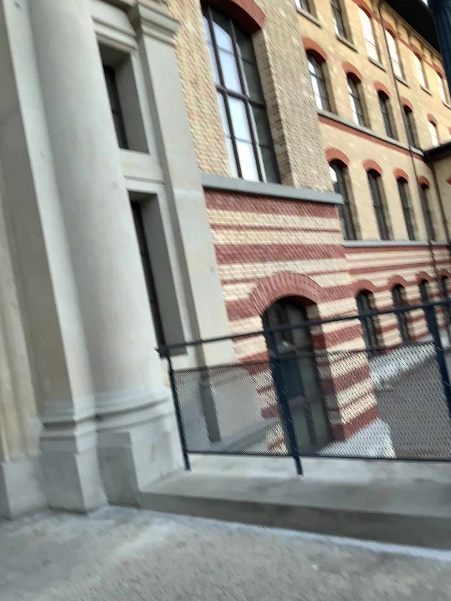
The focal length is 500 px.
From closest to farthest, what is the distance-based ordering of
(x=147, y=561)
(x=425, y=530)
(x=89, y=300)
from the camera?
(x=425, y=530) < (x=147, y=561) < (x=89, y=300)

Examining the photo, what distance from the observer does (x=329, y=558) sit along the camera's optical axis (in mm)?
2479

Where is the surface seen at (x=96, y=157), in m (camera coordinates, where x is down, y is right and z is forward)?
(-1.18, -1.11, 4.31)

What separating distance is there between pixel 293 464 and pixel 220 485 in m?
0.52

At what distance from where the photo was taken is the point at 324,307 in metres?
3.23

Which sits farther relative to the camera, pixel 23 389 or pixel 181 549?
pixel 23 389

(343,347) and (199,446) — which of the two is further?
(199,446)

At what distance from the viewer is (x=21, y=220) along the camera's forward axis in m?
4.42

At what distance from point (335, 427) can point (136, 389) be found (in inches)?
69.2

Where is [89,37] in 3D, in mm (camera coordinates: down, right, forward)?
(-2307, -1215, 4488)

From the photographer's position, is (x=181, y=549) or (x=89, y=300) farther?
(x=89, y=300)

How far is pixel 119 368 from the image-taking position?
421 cm

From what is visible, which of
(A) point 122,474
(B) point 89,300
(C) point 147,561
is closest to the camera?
(C) point 147,561

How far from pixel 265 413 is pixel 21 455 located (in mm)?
2250

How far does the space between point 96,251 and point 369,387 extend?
97.2 inches

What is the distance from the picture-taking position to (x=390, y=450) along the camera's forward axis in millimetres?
2980

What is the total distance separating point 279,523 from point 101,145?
10.8ft

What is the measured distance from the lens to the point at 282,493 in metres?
3.03

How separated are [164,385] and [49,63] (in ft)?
9.75

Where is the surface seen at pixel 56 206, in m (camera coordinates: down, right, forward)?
(-0.76, -1.47, 4.37)

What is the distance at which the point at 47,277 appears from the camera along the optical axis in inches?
168

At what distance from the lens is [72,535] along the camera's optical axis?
3426mm

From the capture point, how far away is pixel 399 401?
2.90m
